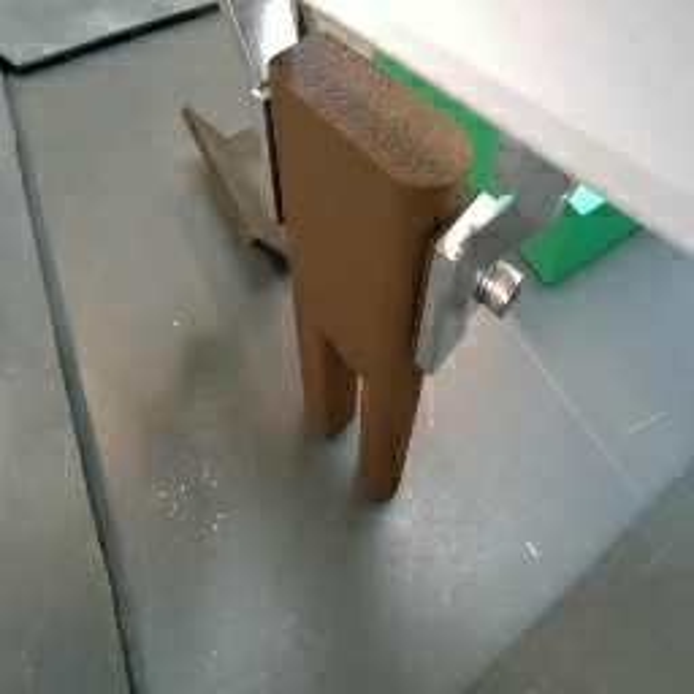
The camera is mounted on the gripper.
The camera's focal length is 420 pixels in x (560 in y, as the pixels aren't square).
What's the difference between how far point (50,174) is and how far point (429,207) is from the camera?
by 23.1 centimeters
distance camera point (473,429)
It's 24.2 centimeters away.
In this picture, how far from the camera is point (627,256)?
Its depth is about 30.0 centimeters.
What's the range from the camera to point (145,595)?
20.3 centimeters or so.
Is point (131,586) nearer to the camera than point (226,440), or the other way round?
The closer one is point (131,586).
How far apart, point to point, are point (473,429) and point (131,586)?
Roughly 19.0 centimeters.
